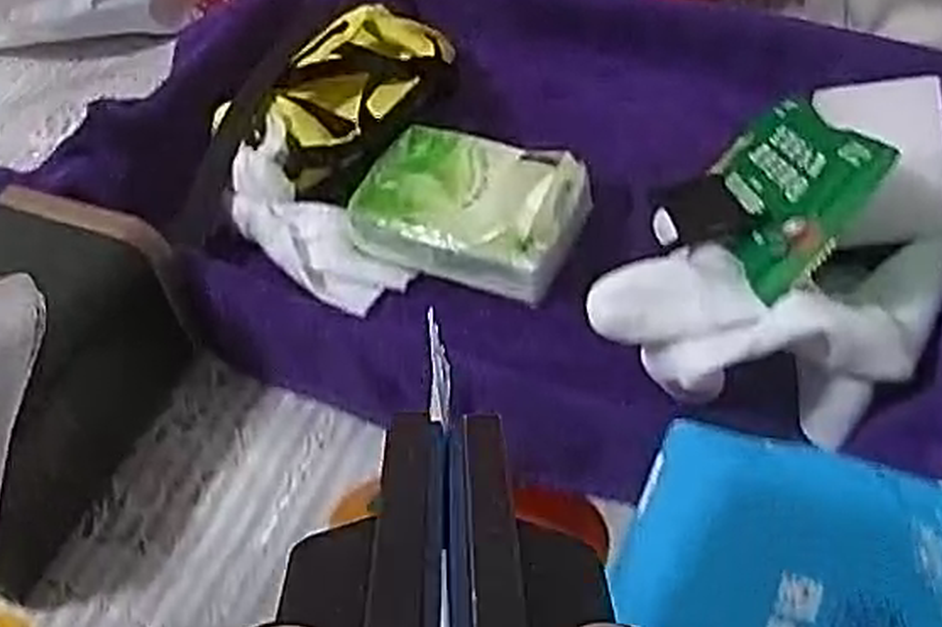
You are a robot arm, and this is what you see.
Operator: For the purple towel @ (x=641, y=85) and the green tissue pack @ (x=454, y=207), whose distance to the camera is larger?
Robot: The purple towel sits farther back.
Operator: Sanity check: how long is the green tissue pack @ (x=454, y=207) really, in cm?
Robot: 7.9 cm.
